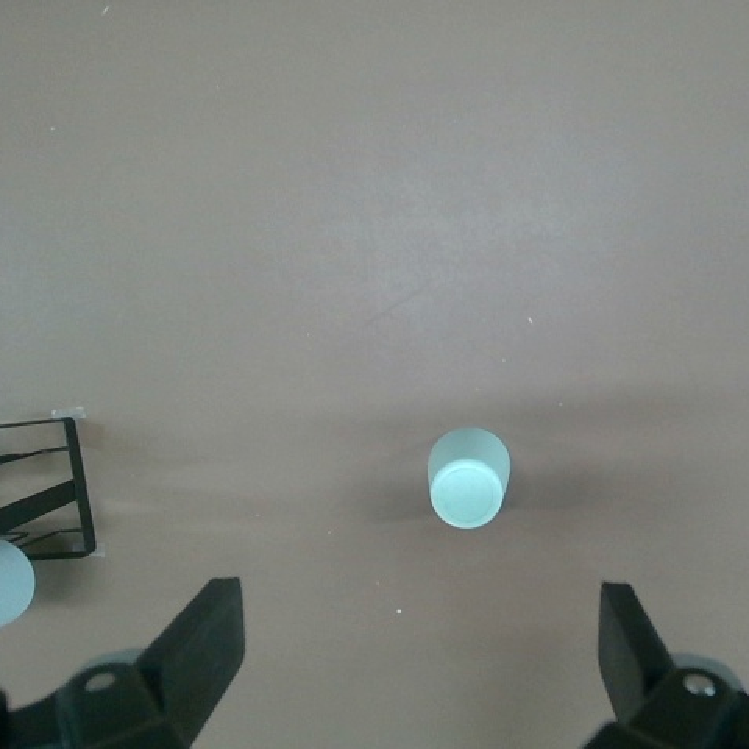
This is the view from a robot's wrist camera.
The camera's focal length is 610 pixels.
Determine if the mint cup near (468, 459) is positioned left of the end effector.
no
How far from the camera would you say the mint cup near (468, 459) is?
47.2 cm
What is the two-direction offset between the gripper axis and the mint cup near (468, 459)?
1.5 cm to the right; 4.0 cm down
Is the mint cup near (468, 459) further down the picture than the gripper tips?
no
